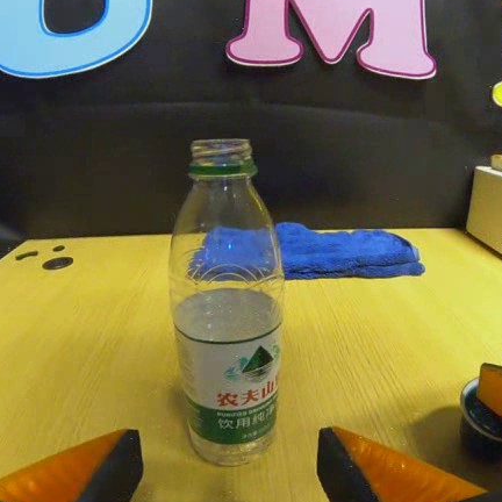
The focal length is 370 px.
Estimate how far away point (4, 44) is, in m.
0.42
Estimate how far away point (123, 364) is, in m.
0.34
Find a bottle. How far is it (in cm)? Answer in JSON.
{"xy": [224, 239], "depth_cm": 16.5}
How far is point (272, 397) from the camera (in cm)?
21.1
